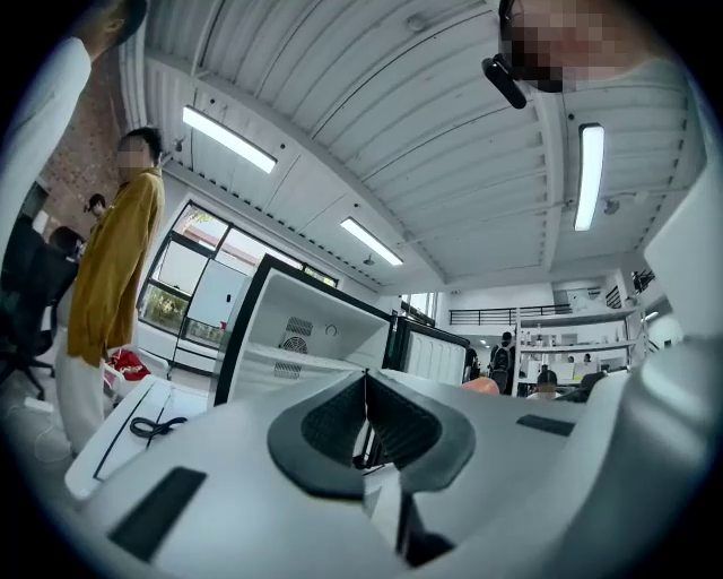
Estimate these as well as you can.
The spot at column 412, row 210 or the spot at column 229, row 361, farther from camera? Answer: The spot at column 412, row 210.
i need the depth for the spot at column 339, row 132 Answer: Approx. 1.29 metres.
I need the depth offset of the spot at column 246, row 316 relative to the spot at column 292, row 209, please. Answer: Approx. -2.25 metres.
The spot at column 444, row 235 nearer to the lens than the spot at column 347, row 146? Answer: No.
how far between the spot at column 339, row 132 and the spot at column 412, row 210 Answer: Approx. 1.28 metres.
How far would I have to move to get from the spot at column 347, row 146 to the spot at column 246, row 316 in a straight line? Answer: Approx. 1.88 metres.
